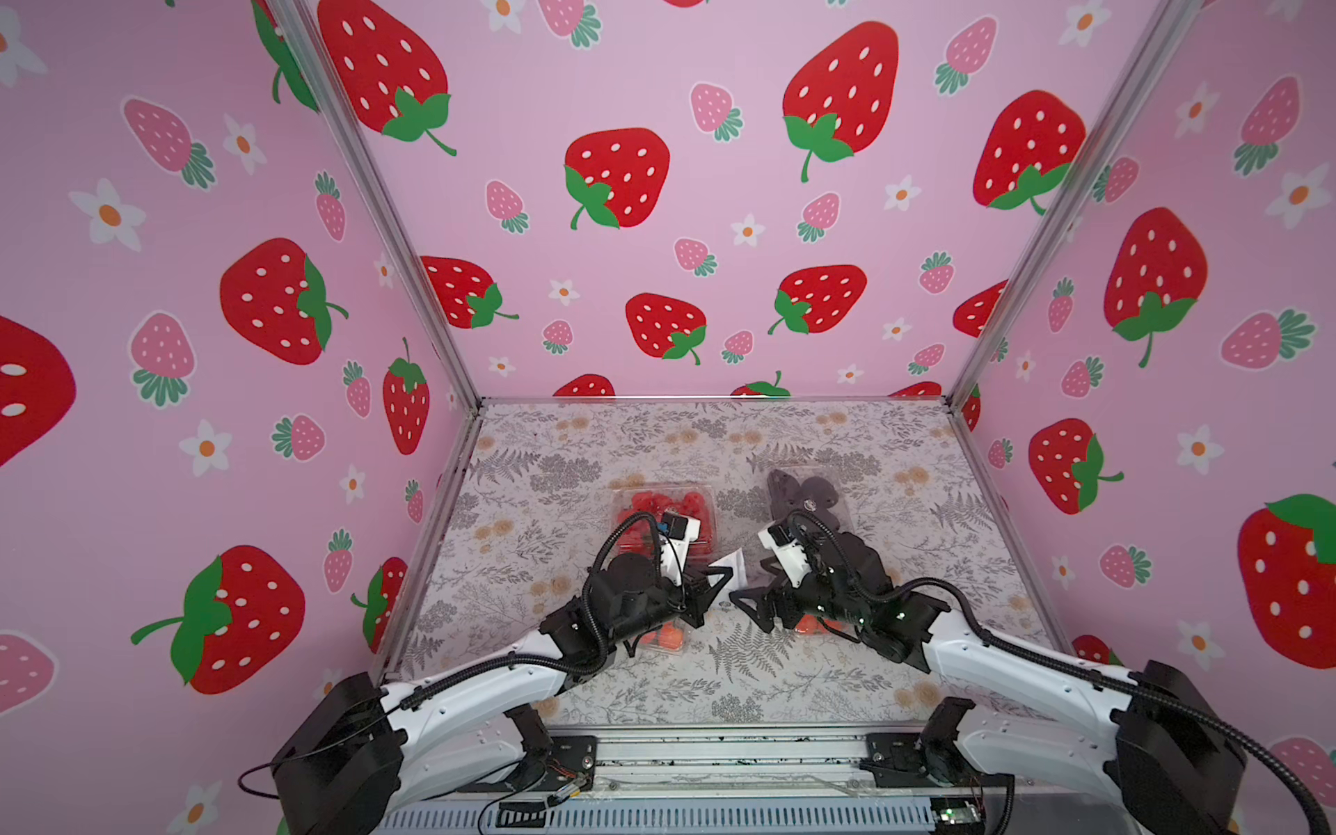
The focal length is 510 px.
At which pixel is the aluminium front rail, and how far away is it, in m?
(653, 779), 0.746 m
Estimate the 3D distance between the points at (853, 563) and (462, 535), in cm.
76.0
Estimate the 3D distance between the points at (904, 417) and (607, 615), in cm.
91.3
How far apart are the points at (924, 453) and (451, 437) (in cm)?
110.1
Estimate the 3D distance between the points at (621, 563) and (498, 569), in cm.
45.6
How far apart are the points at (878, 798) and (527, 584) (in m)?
0.66
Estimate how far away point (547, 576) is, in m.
0.95
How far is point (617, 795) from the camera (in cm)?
72.7
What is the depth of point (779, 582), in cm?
71.2
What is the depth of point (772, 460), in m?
1.13
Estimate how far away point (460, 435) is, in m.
1.23
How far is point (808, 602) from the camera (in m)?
0.70
